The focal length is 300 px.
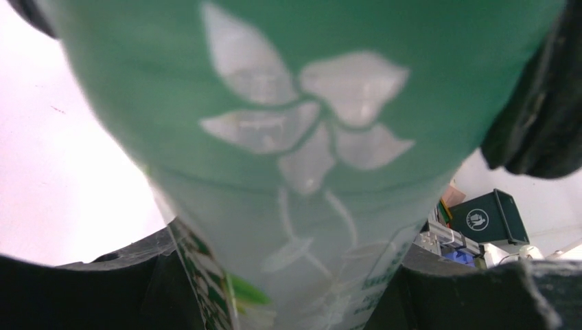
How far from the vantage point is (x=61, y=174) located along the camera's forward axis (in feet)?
1.083

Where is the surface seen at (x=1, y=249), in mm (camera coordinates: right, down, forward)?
(-278, 77, 279)

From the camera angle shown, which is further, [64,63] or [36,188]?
[64,63]

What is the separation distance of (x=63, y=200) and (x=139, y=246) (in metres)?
0.319

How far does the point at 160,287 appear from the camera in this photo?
70 mm

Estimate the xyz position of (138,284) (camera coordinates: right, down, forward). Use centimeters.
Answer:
(-3.2, 2.4, 6.0)

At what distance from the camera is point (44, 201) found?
312 mm

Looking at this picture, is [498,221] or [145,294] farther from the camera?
[498,221]

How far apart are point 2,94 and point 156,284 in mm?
404

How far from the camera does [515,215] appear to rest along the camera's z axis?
1909 mm

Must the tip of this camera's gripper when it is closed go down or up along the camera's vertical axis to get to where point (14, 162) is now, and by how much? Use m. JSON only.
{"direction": "up", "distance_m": 0.023}

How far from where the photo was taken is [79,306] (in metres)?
0.049

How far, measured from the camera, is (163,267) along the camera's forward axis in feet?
0.233

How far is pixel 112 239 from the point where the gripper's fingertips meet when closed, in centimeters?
28.3

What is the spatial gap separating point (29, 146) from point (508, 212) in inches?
90.74

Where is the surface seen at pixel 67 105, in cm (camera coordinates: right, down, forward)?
(-27.9, -7.7, 36.1)

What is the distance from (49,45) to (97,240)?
25.8 cm

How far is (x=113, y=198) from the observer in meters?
0.352

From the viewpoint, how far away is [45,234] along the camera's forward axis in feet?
0.991

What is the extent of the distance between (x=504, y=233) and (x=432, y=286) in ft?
7.255

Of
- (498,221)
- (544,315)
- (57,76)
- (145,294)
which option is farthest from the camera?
(498,221)

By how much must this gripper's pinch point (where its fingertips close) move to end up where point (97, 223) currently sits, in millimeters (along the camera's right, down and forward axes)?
(-218, 46, 184)

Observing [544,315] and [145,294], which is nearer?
[544,315]

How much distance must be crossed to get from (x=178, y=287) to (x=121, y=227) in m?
0.318

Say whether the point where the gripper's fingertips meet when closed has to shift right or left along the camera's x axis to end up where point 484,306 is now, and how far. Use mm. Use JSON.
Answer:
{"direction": "right", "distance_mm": 29}

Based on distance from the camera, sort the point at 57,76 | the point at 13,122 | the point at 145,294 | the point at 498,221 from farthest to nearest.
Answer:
the point at 498,221 → the point at 57,76 → the point at 13,122 → the point at 145,294

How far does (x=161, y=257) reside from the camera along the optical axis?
0.242 feet
